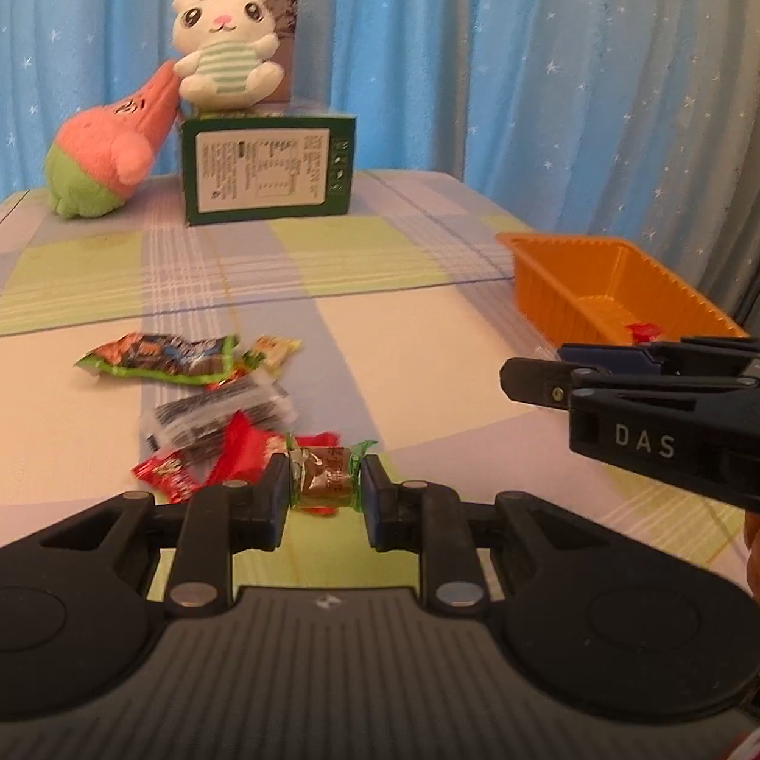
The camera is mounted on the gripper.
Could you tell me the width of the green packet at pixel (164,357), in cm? It's about 3.0 cm across.
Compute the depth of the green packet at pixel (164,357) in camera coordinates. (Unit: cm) About 28.5 cm from the camera.
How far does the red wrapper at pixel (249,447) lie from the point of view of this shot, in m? Around 0.225 m.
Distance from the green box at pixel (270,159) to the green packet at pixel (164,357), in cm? Roughly 29.4 cm.
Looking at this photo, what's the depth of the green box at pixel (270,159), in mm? It's 475 mm away.
